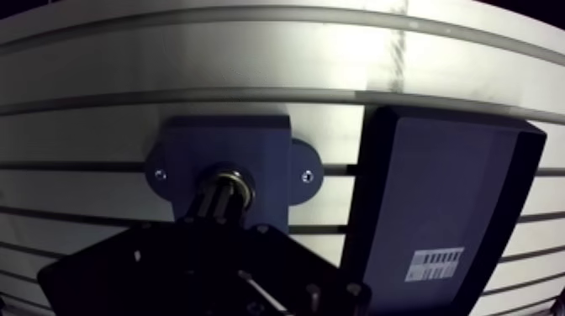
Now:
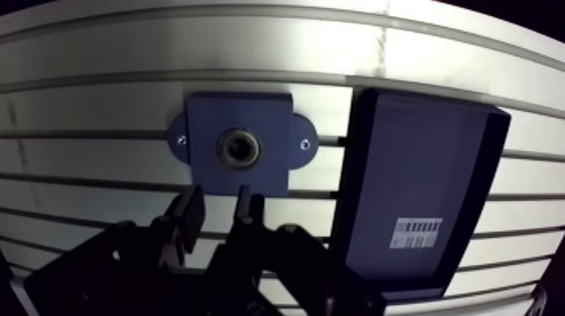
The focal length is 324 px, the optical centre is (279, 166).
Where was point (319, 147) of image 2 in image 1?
[325, 178]
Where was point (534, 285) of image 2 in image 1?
[553, 301]
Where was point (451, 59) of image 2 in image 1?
[478, 67]
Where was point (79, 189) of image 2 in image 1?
[58, 223]
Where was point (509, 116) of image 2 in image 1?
[545, 134]
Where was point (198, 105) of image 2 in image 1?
[177, 135]
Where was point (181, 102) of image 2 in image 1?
[158, 129]
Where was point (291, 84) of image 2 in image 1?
[289, 104]
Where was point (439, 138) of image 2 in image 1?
[464, 160]
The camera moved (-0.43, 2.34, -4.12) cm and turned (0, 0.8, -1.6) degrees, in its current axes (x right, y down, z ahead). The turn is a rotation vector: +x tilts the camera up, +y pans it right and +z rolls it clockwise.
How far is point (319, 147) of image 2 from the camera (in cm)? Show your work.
Match in image 1: (325, 178)
Lens distortion: small
With the camera's turn undone = (325, 178) rotated by (0, -0.8, 1.6) degrees = (320, 179)
Disparity in y = 179 − 147 = 32 px
Pixels from centre = 179 − 166 = 13 px
Depth = (focal length × move down − pixels from centre × move ahead) / disparity = (324 × 2.34 − 13 × (-4.12)) / 32 = (758.16 − (-53.56)) / 32 = 811.72 / 32 = 25.4 cm
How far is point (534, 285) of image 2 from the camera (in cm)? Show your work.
Match in image 1: (553, 301)
Lens distortion: too large to triangulate
Depth by eye ≈ 35.2 cm
